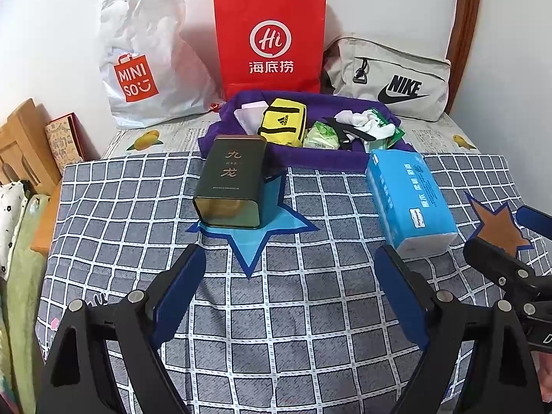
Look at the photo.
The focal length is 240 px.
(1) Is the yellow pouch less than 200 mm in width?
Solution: yes
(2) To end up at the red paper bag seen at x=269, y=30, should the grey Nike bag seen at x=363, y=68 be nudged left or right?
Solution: left
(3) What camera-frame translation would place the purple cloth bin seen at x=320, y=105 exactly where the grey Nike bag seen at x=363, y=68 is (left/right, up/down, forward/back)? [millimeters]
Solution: right: 99 mm, then up: 86 mm, then back: 32 mm
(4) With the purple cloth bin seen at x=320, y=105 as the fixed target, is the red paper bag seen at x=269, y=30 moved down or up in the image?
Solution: down
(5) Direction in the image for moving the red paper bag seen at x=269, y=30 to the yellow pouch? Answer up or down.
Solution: down
